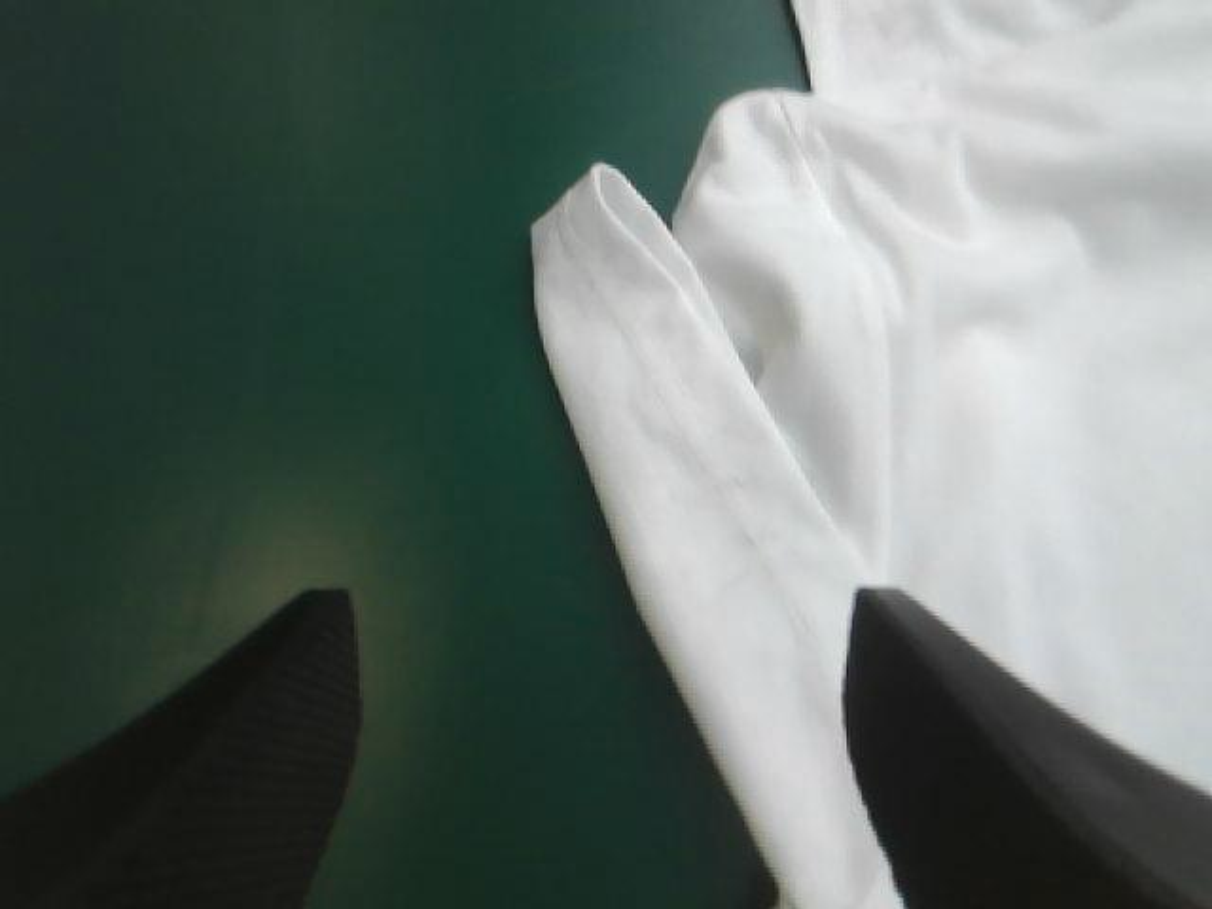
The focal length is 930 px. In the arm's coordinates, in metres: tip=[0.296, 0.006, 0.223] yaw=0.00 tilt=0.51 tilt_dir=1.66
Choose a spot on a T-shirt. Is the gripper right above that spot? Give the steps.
T-shirt: at (665, 474)
Spot straight below the gripper: (632, 593)
Error right in the image ≈ 0.010 m
Error up in the image ≈ 0.032 m
Image right, in the arm's axes = (cos(yaw), sin(yaw)) = (cos(0.00), sin(0.00)) = (1.000, 0.000)
Image up, in the arm's axes = (-sin(yaw), cos(yaw)) = (0.000, 1.000)
Move = error right × image right + error up × image up = 0.010 × (1.000, 0.000) + 0.032 × (0.000, 1.000) = (0.010, 0.032) m
Target = tip + move = (0.296, 0.006) + (0.010, 0.032) = (0.306, 0.038) m
Length of the move = √(0.010² + 0.032²) = 0.034 m
Lined up (within 0.02 m)? 0.034 ≥ 0.02, so no
